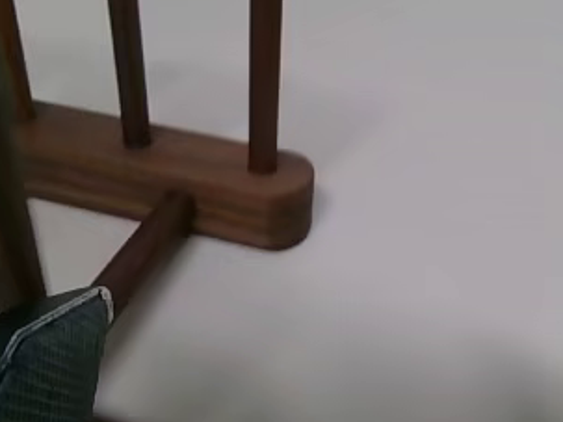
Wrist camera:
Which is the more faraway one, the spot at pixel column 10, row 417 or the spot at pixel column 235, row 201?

The spot at pixel column 235, row 201 is further.

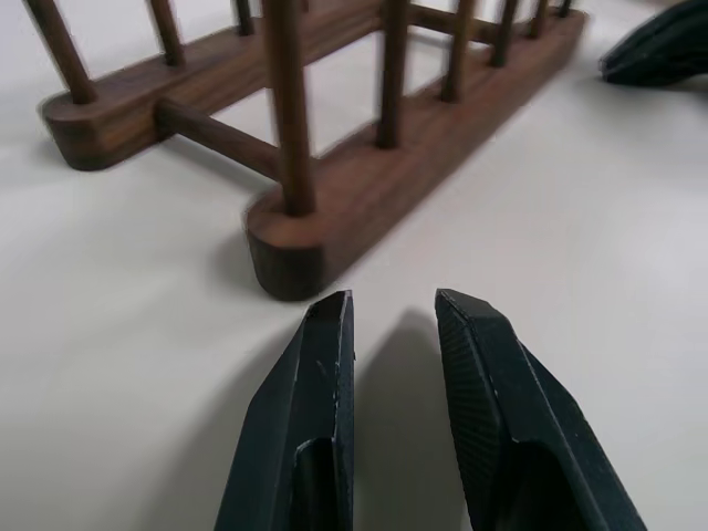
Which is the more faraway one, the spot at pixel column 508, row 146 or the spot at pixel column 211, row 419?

The spot at pixel column 508, row 146 is further.

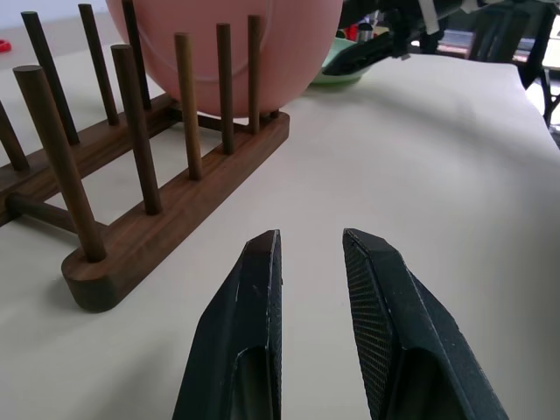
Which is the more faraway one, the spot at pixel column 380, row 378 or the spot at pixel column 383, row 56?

The spot at pixel column 383, row 56 is further.

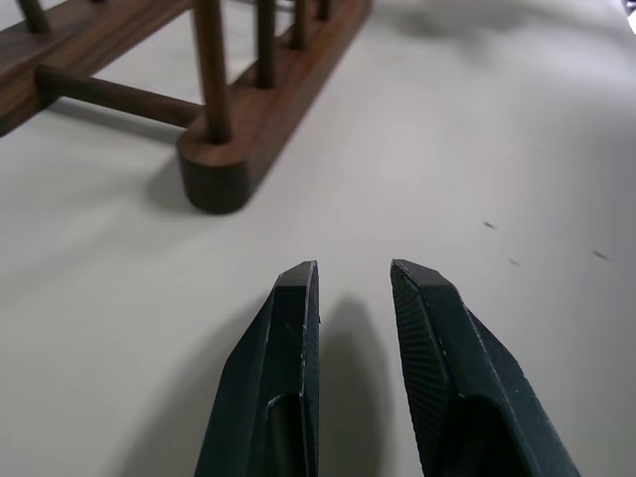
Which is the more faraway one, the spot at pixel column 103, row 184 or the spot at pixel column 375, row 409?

The spot at pixel column 103, row 184 is further.

